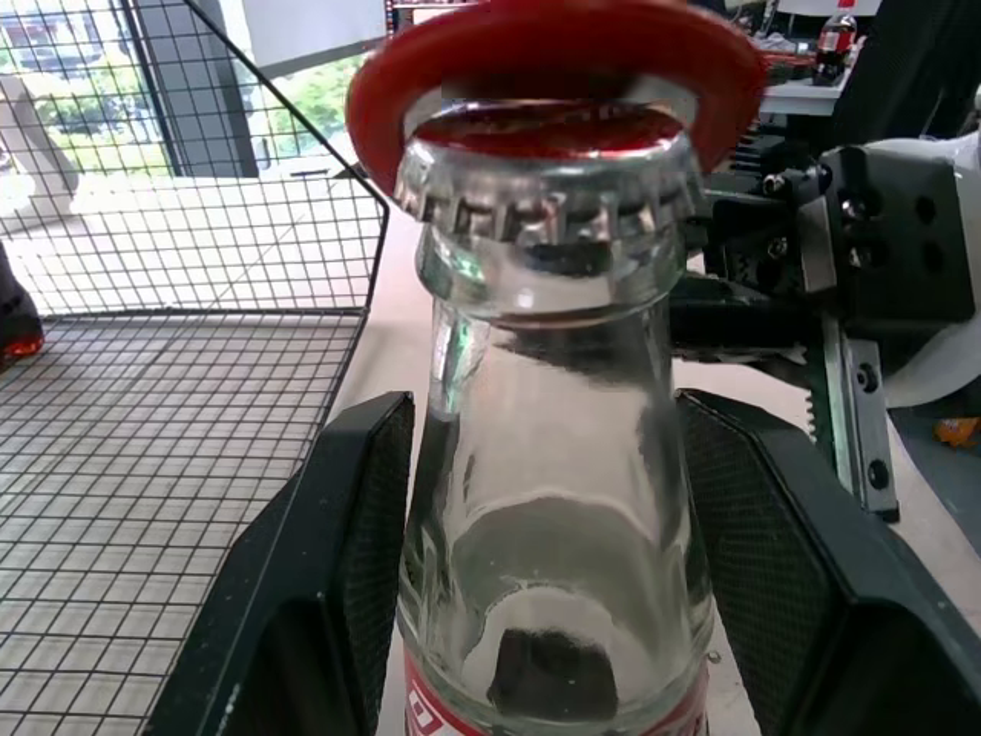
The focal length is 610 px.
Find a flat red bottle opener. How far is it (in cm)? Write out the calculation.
Location: (555, 63)
Opposite edges: (345, 104), (765, 72)
Span in the image = √((765 − 345)² + (104 − 72)²) = 421 px
Actual span ≈ 4.5 cm
Distance = focal length × actual span / span in the image = 610 × 4.5 / 421 = 6.5 cm
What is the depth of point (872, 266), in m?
0.129
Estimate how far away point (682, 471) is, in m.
0.085
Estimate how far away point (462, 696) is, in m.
0.090
